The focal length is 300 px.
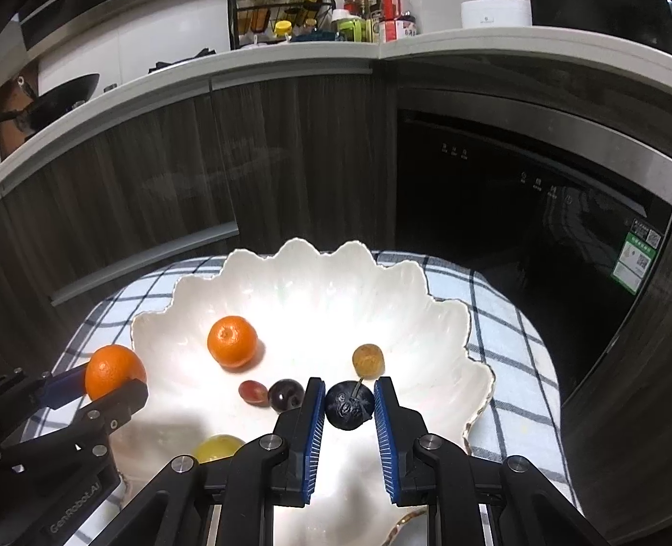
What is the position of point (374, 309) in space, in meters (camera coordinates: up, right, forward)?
(-0.033, 0.034, 0.263)

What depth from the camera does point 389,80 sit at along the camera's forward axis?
587 mm

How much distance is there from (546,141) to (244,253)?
1.348 feet

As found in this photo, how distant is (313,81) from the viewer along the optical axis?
554 mm

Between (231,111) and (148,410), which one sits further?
(231,111)

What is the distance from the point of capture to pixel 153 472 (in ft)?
0.464

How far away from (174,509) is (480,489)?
0.238 feet

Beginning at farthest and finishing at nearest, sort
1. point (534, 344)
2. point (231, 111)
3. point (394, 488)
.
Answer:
point (231, 111)
point (534, 344)
point (394, 488)

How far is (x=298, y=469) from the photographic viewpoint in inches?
2.44

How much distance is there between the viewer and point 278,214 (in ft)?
2.287

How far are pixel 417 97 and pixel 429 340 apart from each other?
1.755 ft

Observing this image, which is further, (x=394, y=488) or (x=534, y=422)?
(x=534, y=422)

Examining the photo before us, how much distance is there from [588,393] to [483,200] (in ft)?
1.219

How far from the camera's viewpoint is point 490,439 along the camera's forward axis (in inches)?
6.79

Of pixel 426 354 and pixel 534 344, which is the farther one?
pixel 534 344

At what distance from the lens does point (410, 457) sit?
0.065 metres

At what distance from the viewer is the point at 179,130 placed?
0.504 metres

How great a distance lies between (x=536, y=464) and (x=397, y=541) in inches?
4.56

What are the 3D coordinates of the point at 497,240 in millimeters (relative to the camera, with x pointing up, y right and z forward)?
(63, 280, 461)

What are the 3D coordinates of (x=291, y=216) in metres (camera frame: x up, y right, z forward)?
(0.139, -0.109, 0.713)

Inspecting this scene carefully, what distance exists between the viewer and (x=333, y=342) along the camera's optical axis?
26.7cm

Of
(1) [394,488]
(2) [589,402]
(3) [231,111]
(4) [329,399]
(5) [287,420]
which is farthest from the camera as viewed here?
(3) [231,111]

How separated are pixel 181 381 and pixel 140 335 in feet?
0.185
